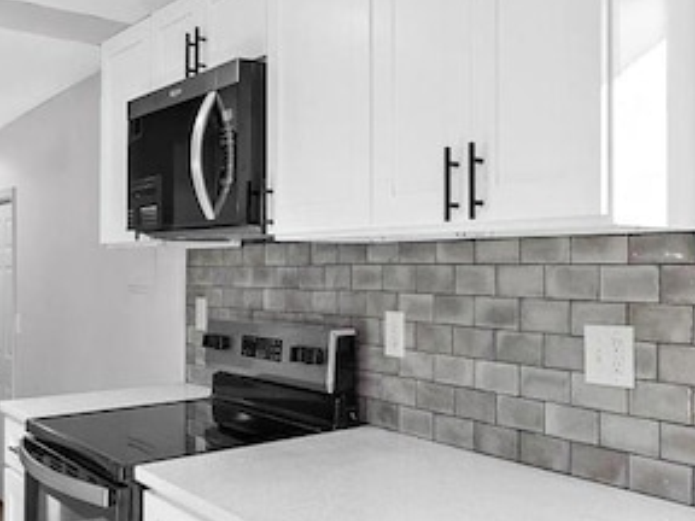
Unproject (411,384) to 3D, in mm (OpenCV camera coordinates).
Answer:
(176, 333, 2253)

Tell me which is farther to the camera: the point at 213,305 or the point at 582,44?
the point at 213,305

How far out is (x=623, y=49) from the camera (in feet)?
4.40

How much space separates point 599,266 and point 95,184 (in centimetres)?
297

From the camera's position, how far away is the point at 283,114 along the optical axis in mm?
2178

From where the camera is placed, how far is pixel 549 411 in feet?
5.97

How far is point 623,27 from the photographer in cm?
134

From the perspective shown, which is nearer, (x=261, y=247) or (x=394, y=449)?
(x=394, y=449)

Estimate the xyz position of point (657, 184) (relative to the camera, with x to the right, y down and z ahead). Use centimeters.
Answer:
(54, -13, 139)

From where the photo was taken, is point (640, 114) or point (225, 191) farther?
point (225, 191)

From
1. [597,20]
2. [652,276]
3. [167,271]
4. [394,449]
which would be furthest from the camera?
[167,271]

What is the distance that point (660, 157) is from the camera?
55.0 inches

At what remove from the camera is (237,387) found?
8.85 ft

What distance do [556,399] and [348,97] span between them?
2.69 ft

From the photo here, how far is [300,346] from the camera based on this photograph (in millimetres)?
2490

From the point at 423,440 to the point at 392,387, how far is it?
197 mm

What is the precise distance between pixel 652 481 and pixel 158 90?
1.87 m

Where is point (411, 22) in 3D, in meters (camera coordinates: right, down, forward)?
(0.14, -0.49, 1.74)

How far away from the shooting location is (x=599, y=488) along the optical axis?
64.8 inches

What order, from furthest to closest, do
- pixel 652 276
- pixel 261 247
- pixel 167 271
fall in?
pixel 167 271, pixel 261 247, pixel 652 276

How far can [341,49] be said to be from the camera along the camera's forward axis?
6.42 feet

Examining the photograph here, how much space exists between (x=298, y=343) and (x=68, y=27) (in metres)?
1.84

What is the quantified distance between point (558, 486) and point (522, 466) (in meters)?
0.19
